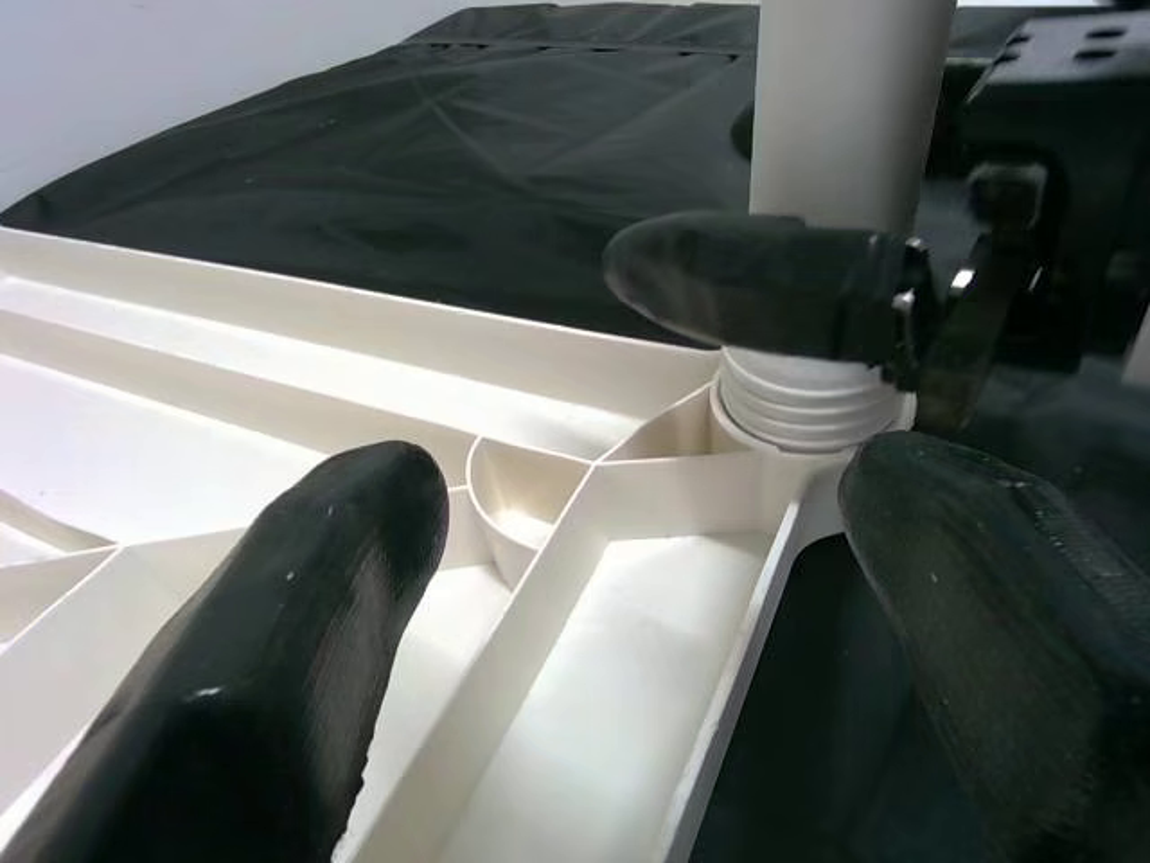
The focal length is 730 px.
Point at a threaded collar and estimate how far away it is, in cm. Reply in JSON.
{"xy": [802, 400], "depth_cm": 16.3}
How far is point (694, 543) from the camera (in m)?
0.20
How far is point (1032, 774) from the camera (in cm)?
6.4
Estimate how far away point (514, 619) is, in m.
0.17
